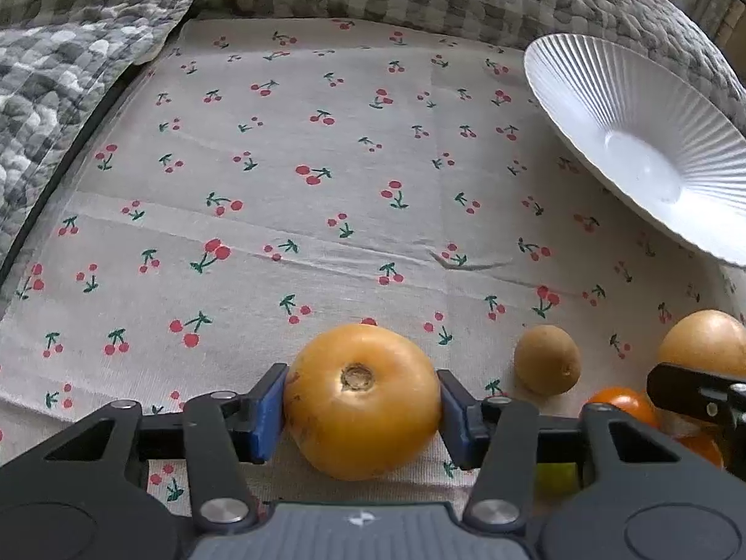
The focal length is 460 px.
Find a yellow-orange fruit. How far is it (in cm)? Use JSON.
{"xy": [363, 397], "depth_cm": 12.9}
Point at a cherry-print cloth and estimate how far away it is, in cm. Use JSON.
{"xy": [312, 194], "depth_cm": 22.0}
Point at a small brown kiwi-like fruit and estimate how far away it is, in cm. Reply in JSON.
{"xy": [548, 359], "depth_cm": 16.7}
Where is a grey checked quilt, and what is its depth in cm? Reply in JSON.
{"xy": [35, 65], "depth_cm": 18.2}
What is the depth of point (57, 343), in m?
0.159
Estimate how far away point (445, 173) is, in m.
0.239
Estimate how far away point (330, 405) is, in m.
0.128
